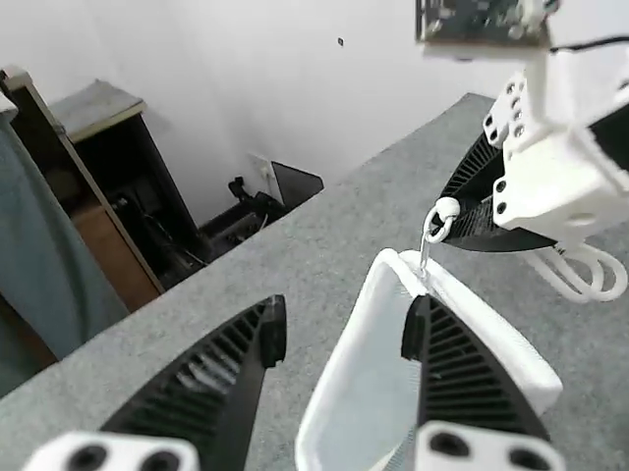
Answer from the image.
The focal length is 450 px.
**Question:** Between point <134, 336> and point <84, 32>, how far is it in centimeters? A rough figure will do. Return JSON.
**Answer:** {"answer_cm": 131}

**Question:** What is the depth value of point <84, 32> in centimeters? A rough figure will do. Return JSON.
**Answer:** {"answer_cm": 146}

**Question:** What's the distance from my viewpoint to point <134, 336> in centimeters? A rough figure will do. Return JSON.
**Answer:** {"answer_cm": 54}

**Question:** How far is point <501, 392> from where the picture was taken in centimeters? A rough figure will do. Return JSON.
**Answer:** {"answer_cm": 9}

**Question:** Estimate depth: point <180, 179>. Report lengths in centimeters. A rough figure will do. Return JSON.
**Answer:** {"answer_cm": 184}

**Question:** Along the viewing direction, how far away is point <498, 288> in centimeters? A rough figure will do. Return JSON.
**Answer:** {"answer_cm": 45}

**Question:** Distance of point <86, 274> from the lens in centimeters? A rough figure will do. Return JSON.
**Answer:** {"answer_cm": 104}

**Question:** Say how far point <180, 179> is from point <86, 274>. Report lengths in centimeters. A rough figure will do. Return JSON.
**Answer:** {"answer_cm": 86}

